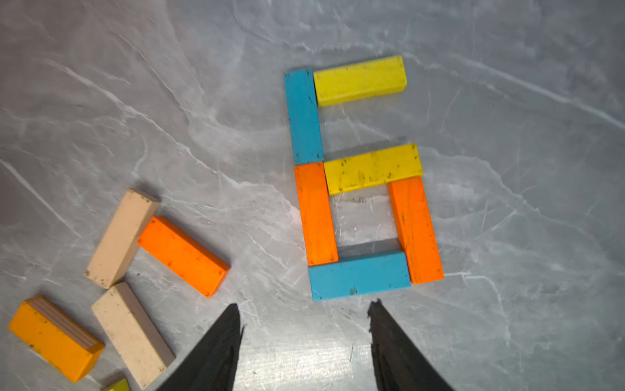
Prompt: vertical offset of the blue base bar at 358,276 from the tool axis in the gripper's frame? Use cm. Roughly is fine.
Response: Move 7 cm down.

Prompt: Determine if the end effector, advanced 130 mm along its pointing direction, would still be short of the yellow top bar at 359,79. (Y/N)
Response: Y

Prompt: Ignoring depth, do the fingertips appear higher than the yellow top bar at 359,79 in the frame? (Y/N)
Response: N.

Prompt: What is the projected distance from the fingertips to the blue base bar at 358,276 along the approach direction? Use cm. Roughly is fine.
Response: About 9 cm, forward only.

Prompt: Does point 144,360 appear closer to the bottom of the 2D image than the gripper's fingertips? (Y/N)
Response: Y.

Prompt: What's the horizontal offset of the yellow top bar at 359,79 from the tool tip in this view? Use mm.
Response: From here, 52 mm right.

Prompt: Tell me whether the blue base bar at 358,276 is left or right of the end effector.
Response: Should be right.

